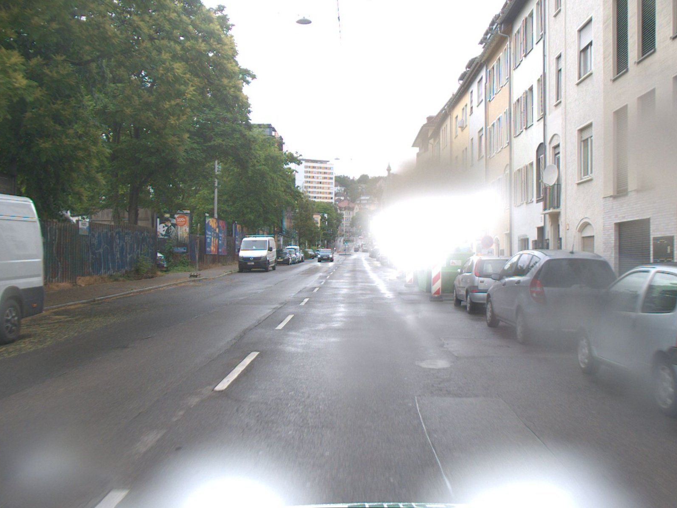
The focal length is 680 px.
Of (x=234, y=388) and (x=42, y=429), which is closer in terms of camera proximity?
(x=42, y=429)

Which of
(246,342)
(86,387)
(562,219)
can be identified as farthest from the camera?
(562,219)

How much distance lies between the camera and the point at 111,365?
370 inches

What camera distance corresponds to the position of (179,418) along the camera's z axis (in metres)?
6.42

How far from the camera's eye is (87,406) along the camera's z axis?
695 centimetres

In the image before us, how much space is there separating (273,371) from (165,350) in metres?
2.61

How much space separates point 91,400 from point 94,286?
17847 millimetres

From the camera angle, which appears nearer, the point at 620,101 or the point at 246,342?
the point at 246,342

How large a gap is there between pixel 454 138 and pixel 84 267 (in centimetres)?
3380

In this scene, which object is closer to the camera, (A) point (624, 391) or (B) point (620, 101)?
(A) point (624, 391)

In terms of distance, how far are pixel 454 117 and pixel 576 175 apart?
1204 inches

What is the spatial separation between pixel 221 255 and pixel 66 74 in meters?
37.2

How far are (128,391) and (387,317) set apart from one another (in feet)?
27.8

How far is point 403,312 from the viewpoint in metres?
17.2

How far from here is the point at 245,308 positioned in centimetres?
1730

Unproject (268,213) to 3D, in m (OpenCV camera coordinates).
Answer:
(-6.66, -3.67, 65.10)

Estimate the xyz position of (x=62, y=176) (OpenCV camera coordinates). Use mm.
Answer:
(-7990, -2147, 20124)

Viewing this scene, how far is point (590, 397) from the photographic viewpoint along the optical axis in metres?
7.41

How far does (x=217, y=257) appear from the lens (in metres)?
52.4

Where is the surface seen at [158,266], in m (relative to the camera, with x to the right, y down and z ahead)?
(-9.22, 0.58, 35.44)

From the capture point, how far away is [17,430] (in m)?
6.07

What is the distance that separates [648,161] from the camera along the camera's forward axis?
17682 millimetres

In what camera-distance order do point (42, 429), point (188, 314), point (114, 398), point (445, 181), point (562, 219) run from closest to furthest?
point (42, 429) < point (114, 398) < point (188, 314) < point (562, 219) < point (445, 181)
